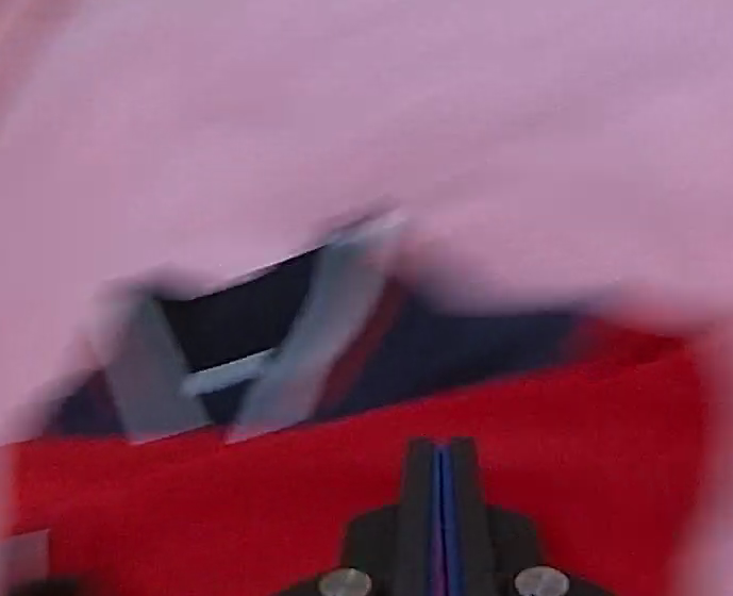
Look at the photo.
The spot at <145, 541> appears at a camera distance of 18.8 cm.
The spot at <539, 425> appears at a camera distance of 14.7 cm.
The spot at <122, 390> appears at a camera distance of 24.8 cm.
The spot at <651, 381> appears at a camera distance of 13.8 cm.
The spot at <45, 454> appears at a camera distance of 24.6 cm.
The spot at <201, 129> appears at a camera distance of 35.9 cm.
